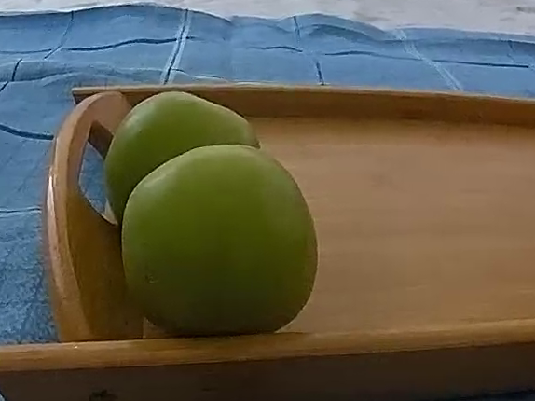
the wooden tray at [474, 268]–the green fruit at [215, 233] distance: 12.9 cm
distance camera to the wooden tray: 27.0 cm
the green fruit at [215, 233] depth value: 18.3 cm
